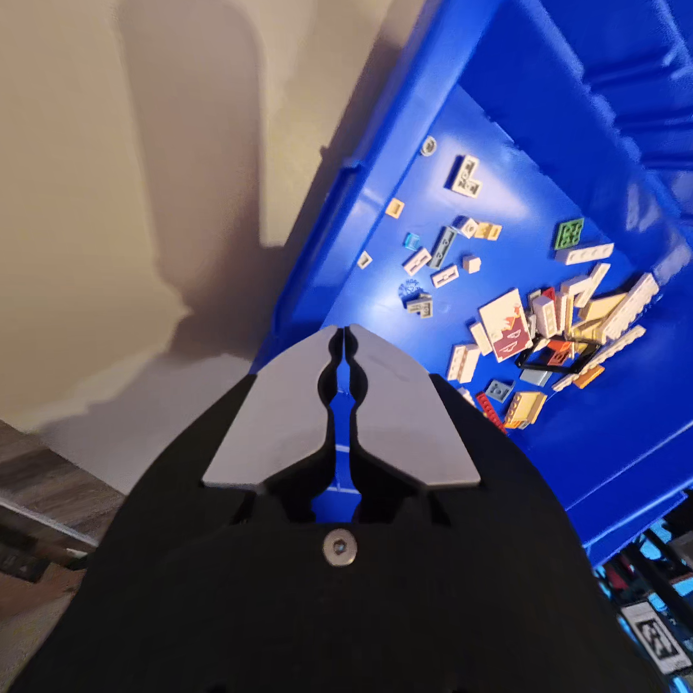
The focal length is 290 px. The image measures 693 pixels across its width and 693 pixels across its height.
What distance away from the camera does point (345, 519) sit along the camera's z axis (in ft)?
0.482

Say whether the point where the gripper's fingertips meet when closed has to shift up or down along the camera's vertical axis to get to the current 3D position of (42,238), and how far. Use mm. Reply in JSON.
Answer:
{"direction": "up", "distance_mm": 41}

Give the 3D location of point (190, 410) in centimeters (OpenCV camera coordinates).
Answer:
(-11.0, 4.5, 20.5)

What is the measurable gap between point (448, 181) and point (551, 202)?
68 mm

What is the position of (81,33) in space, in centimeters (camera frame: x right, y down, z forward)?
(-9.3, -11.0, 10.2)

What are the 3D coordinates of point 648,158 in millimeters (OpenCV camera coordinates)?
(123, -76, 118)

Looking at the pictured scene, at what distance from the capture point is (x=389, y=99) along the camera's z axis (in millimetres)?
94

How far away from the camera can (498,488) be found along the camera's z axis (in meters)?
0.063

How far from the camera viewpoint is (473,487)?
0.063 m

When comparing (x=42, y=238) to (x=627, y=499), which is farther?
(x=627, y=499)

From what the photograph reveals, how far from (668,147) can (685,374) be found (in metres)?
0.180

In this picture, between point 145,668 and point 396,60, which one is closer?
point 145,668

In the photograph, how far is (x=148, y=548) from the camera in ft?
0.175

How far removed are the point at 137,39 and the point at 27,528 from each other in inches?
86.77

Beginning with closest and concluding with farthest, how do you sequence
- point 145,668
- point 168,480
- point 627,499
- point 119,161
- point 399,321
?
1. point 145,668
2. point 168,480
3. point 119,161
4. point 399,321
5. point 627,499

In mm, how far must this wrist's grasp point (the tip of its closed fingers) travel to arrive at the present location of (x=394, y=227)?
62

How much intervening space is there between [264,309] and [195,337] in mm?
45

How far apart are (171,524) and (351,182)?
0.367 feet

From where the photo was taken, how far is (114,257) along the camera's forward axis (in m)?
0.143

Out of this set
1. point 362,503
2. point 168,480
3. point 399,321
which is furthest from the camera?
point 399,321

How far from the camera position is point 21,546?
4.639 ft

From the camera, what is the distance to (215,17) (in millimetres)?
107

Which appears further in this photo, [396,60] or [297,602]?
[396,60]

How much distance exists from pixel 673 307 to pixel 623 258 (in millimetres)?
67

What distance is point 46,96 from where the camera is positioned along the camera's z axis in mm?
109

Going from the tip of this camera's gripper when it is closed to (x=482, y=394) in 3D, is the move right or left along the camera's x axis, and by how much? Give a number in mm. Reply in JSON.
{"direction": "right", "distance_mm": 115}

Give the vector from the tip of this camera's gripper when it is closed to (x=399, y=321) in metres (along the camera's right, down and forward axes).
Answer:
(0.035, -0.008, 0.044)
